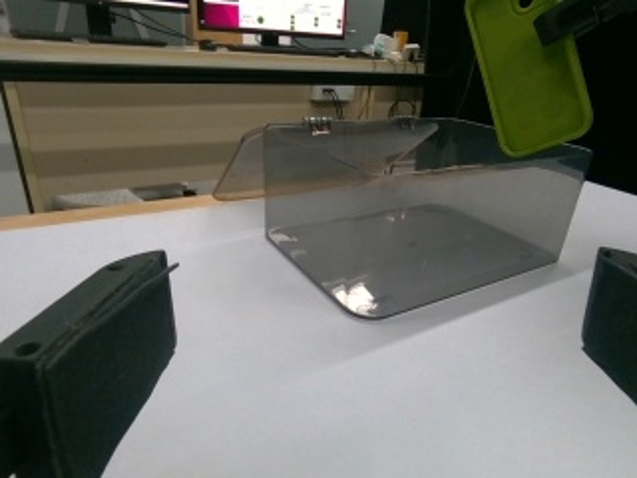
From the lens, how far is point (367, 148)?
426 mm

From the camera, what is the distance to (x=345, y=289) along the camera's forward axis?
283 millimetres

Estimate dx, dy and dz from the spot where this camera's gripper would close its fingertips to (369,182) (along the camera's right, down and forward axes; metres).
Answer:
(0.014, -0.038, 0.130)

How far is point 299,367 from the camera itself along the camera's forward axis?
0.23 meters

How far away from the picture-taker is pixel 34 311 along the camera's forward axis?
27.0 centimetres

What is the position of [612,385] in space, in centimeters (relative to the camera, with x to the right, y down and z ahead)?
(16.3, 8.1, 23.1)

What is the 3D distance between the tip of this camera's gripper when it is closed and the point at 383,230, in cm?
14.3

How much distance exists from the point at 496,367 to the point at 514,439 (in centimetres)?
5.1

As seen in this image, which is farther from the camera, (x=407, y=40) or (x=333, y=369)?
(x=407, y=40)

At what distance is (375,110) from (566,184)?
1.46 metres

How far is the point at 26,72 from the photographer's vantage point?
0.90m

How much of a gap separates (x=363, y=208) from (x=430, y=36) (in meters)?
1.35

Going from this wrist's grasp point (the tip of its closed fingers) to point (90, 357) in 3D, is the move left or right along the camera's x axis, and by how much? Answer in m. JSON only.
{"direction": "left", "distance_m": 0.048}

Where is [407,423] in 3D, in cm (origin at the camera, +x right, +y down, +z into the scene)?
(4.2, 8.7, 20.2)

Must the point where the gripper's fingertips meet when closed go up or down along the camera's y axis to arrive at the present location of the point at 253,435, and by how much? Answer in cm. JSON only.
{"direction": "down", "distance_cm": 8.1}

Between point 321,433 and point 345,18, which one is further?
point 345,18

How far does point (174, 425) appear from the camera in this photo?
7.73 inches

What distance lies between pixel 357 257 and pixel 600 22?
0.890 feet

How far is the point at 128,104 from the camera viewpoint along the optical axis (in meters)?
1.30

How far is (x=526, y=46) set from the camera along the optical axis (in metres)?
0.35

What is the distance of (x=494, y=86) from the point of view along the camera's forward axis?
37.6cm

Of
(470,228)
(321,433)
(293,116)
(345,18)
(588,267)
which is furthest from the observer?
(345,18)

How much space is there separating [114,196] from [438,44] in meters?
1.15

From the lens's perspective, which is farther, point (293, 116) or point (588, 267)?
point (293, 116)

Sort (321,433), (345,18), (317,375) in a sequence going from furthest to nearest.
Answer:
1. (345,18)
2. (317,375)
3. (321,433)

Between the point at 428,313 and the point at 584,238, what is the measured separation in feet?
0.80

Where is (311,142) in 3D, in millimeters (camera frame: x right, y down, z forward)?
(-6, -88, 393)
